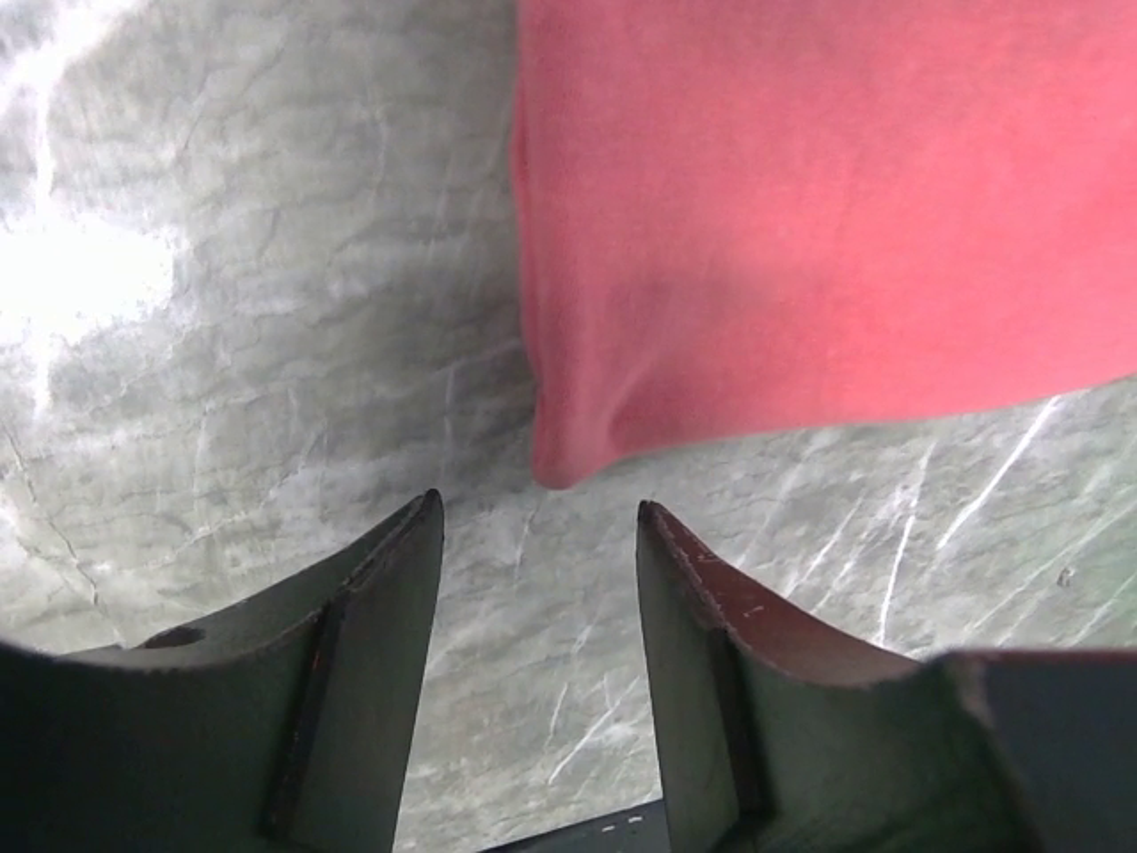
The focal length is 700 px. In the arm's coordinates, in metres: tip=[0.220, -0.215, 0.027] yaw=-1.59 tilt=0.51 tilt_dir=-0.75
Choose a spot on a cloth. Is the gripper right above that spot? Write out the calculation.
Cloth: at (803, 212)
Spot straight below the gripper: (513, 469)
Offset right in the picture ~ 0.061 m
Offset up in the picture ~ 0.057 m
Picture right, in the arm's axes = (cos(yaw), sin(yaw)) = (cos(-1.59), sin(-1.59)) = (-0.019, -1.000)
Picture up, in the arm's axes = (-sin(yaw), cos(yaw)) = (1.000, -0.019)
Move = offset right * picture right + offset up * picture up = 0.061 * (-0.019, -1.000) + 0.057 * (1.000, -0.019) = (0.056, -0.062) m
Target = tip + move = (0.220, -0.215) + (0.056, -0.062) = (0.276, -0.277) m
Length of the move = sqrt(0.056**2 + (-0.062)**2) = 0.084 m
Lined up (within 0.02 m)? 0.084 >= 0.02, so no
